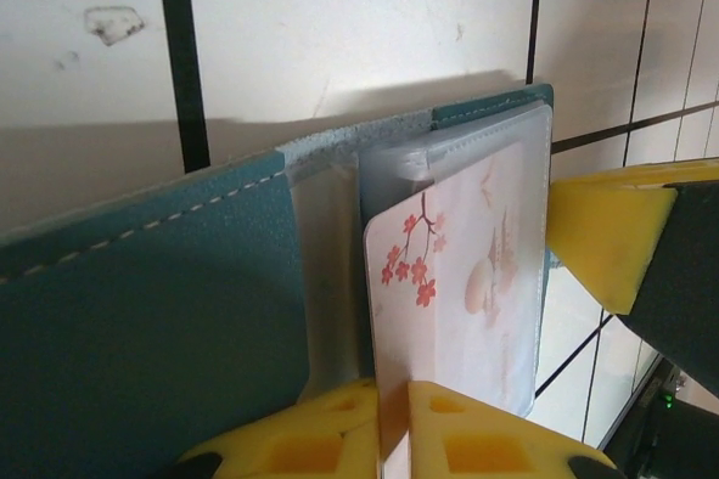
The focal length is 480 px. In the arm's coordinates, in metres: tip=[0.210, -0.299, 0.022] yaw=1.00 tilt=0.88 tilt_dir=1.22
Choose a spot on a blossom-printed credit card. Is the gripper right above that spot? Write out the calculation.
Blossom-printed credit card: at (456, 287)
Where the gripper would land: (351, 381)
Offset right in the picture ≈ 0.017 m
Offset up in the picture ≈ 0.020 m
Picture right, in the arm's axes = (cos(yaw), sin(yaw)) = (cos(1.00), sin(1.00)) = (0.540, 0.841)
Picture up, in the arm's axes = (-sin(yaw), cos(yaw)) = (-0.841, 0.540)
Move = offset right × picture right + offset up × picture up = 0.017 × (0.540, 0.841) + 0.020 × (-0.841, 0.540) = (-0.008, 0.025) m
Target = tip + move = (0.210, -0.299) + (-0.008, 0.025) = (0.202, -0.274) m
Length of the move = √((-0.008)² + 0.025²) = 0.026 m
Lined up (within 0.02 m)? 0.026 ≥ 0.02, so no
